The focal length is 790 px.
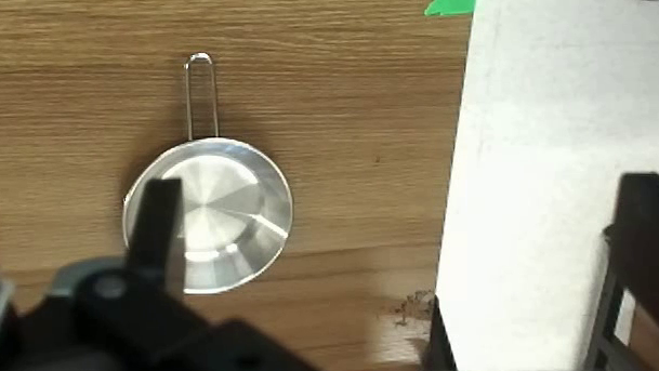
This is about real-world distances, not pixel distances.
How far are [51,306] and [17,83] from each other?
0.48m

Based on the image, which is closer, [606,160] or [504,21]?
[504,21]

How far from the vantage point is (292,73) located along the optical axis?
23.74 inches

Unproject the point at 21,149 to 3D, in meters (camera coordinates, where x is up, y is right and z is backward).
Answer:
(0.027, -0.232, -0.580)

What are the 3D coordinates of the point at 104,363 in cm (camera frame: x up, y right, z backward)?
(-2.4, -3.1, -10.9)

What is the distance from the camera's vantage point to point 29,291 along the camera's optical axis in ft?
2.08

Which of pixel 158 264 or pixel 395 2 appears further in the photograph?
pixel 395 2

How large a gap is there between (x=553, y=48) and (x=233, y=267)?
0.86 metres

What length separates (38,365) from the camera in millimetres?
107

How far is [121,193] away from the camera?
0.62 meters

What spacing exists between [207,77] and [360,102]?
123 mm

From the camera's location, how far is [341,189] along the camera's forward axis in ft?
2.16

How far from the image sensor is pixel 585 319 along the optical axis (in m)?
1.63

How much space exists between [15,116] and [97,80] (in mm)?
66

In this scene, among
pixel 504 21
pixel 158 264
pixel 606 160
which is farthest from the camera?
pixel 606 160

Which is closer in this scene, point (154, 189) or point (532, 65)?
point (154, 189)

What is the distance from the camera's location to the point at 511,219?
1.48 metres

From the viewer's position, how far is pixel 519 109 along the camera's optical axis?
137.5cm

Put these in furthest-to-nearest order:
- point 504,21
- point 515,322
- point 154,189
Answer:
point 515,322 → point 504,21 → point 154,189

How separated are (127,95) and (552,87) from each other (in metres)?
0.95

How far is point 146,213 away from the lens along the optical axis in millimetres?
138

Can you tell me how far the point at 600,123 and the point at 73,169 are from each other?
1.06 m

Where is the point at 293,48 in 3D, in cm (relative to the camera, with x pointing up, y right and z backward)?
(10.4, -2.7, -59.4)
